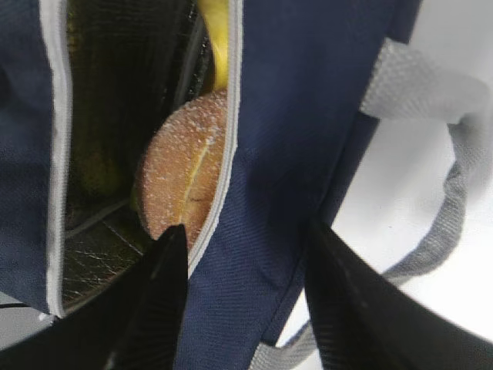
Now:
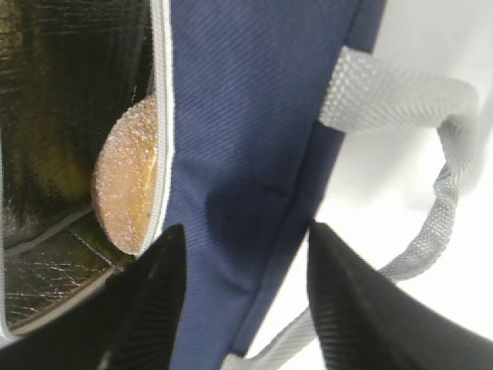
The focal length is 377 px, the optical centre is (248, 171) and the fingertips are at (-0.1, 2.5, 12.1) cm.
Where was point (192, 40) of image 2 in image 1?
[258, 39]
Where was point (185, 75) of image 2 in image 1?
[250, 72]
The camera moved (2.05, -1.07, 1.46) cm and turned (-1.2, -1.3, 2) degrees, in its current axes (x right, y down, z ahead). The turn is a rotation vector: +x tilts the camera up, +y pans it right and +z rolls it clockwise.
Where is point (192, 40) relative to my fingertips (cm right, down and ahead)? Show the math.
Same point in image 1: (258, 39)
Lens distortion: small
Without the rotation = (258, 39) rotated by (1.2, 1.3, -2) degrees = (262, 30)
Shift in x = 262 - 192 = 70 px
Pixels from centre = 262 - 248 = 14 px
Depth = (focal length * move right - pixels from centre * move ahead) / shift = (377 * 2.05 - 14 * 1.46) / 70 = (772.85 - 20.44) / 70 = 752.41 / 70 = 10.7 cm
Right of the camera = (x - centre x) * depth / focal length = (192 - 248) * 10.7 / 377 = -1.6 cm
Down from the camera = (y - centre y) * depth / focal length = (40 - 171) * 10.7 / 377 = -3.7 cm
Offset = (right, down, depth) - fingertips = (-1.6, -3.7, 10.7) - (-0.1, 2.5, 12.1) = (-1.5, -6.2, -1.4) cm
Is that point where the fingertips would close? no
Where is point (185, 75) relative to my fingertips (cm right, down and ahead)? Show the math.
Same point in image 1: (250, 72)
Lens distortion: small
Without the rotation = (250, 72) rotated by (1.2, 1.3, -2) degrees = (255, 63)
Shift in x = 255 - 185 = 70 px
Pixels from centre = 255 - 248 = 7 px
Depth = (focal length * move right - pixels from centre * move ahead) / shift = (377 * 2.05 - 7 * 1.46) / 70 = (772.85 - 10.22) / 70 = 762.63 / 70 = 10.9 cm
Right of the camera = (x - centre x) * depth / focal length = (185 - 248) * 10.9 / 377 = -1.8 cm
Down from the camera = (y - centre y) * depth / focal length = (75 - 171) * 10.9 / 377 = -2.8 cm
Offset = (right, down, depth) - fingertips = (-1.8, -2.8, 10.9) - (-0.1, 2.5, 12.1) = (-1.7, -5.3, -1.2) cm
Is that point where the fingertips would close? no
